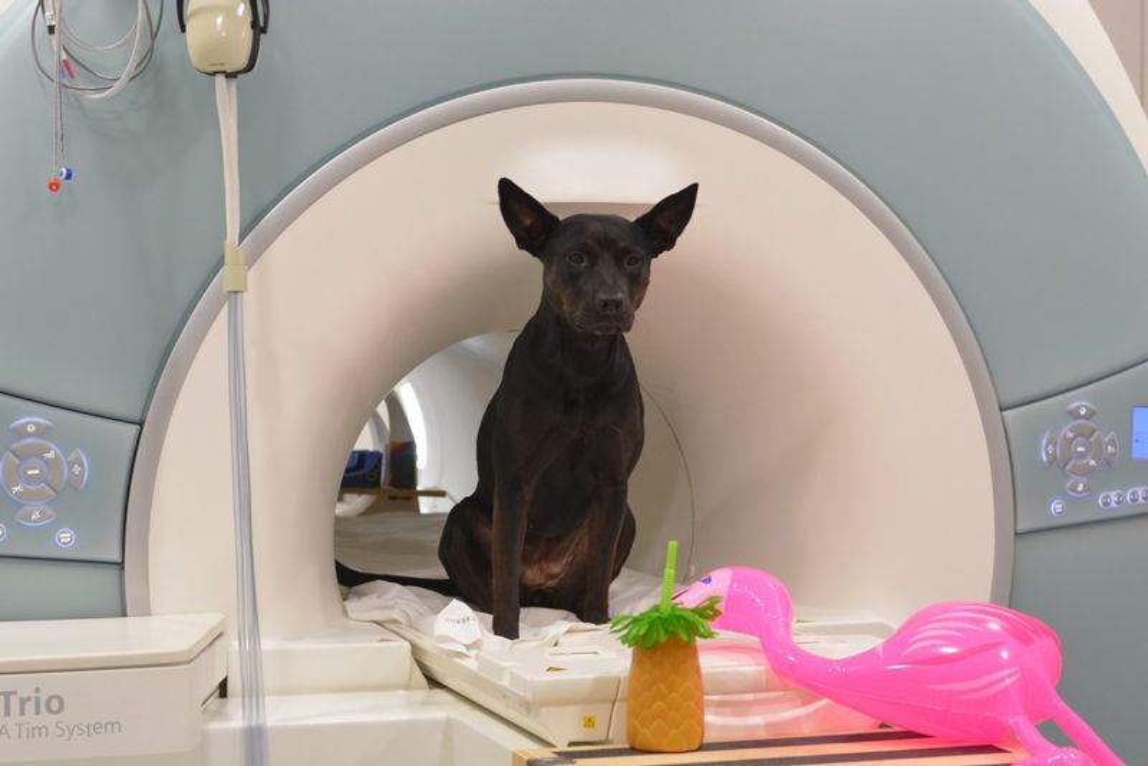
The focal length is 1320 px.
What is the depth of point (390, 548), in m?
2.748
